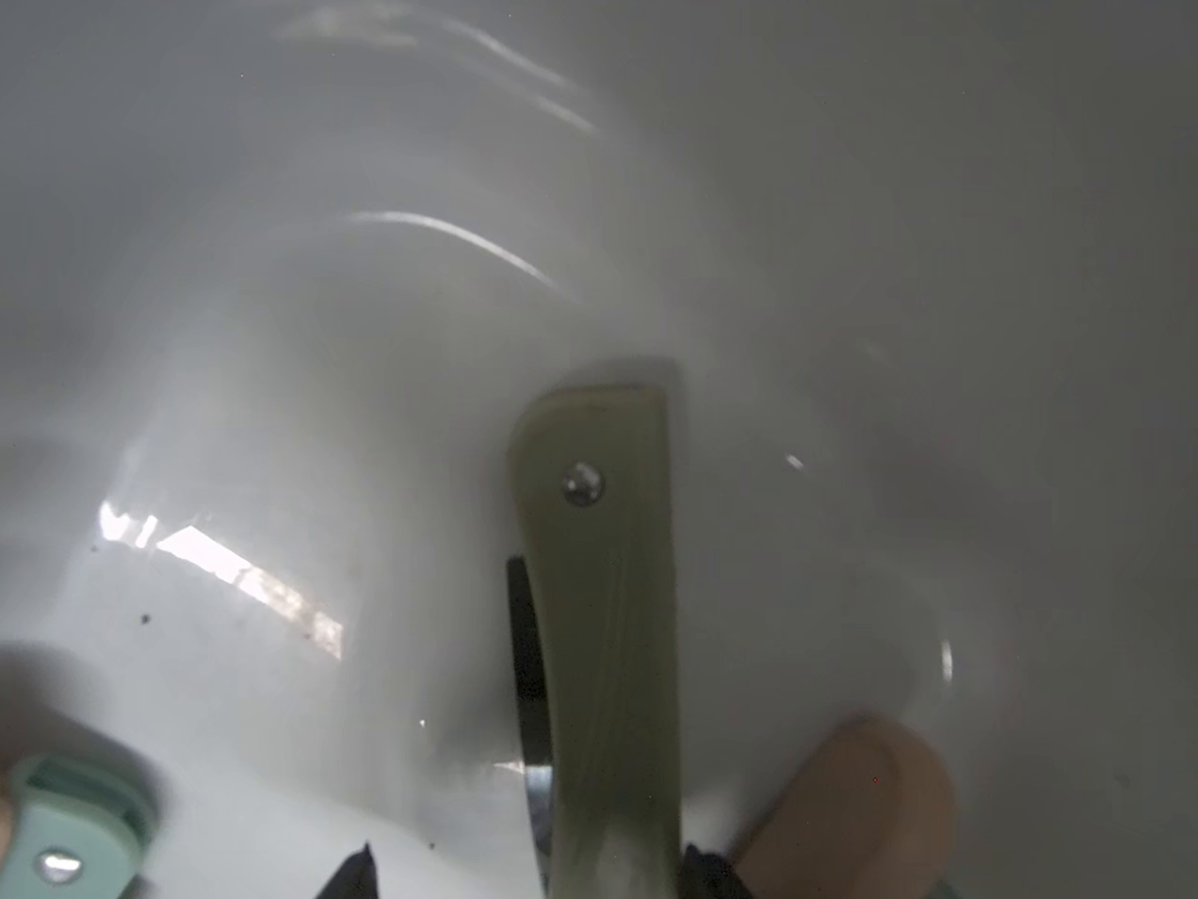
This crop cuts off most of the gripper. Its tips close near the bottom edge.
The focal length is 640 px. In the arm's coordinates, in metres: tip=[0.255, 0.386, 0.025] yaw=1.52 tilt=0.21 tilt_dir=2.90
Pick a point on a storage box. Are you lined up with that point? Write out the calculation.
Storage box: pixel (428, 239)
Spot straight below the gripper: (549, 893)
Gap right in the picture ~ -0.015 m
Gap up in the picture ~ 0.084 m
Picture right, in the arm's axes = (cos(yaw), sin(yaw)) = (cos(1.52), sin(1.52)) = (0.051, 0.999)
Picture up, in the arm's axes = (-sin(yaw), cos(yaw)) = (-0.999, 0.051)
Move = gap right * picture right + gap up * picture up = -0.015 * (0.051, 0.999) + 0.084 * (-0.999, 0.051) = (-0.085, -0.011) m
Goal = tip + move = (0.255, 0.386) + (-0.085, -0.011) = (0.170, 0.375) m
Length of the move = sqrt((-0.085)**2 + (-0.011)**2) = 0.086 m
Lined up (within 0.02 m)? 0.086 >= 0.02, so no
